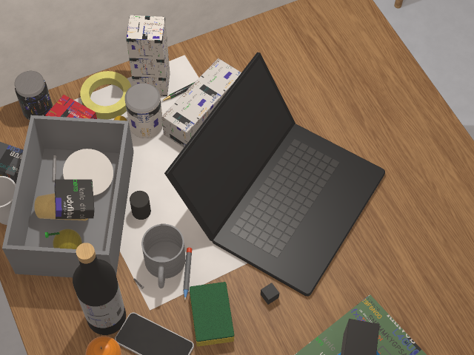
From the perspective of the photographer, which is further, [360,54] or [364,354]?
[360,54]

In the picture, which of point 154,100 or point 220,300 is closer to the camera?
point 220,300

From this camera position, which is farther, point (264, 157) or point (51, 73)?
point (51, 73)

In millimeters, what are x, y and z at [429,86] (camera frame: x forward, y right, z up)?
(1955, 436, 206)

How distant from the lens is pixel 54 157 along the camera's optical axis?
183.6cm

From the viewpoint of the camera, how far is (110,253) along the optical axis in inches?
63.98

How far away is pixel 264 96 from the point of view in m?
1.787

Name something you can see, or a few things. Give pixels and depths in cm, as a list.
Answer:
- mug (163,249): 173.8 cm

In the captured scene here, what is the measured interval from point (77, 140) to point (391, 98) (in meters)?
0.702

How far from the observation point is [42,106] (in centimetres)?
184.6

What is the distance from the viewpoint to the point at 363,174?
1.823 metres

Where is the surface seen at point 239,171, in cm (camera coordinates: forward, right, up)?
(176.7, 0.5, 1.3)

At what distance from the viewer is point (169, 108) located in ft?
6.279

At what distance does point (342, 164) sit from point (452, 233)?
10.60 inches

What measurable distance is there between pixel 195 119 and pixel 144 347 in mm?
488

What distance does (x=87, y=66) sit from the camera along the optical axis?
221.4 cm

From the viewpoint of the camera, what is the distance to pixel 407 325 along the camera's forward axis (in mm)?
1671

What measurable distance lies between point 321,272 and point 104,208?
464 mm
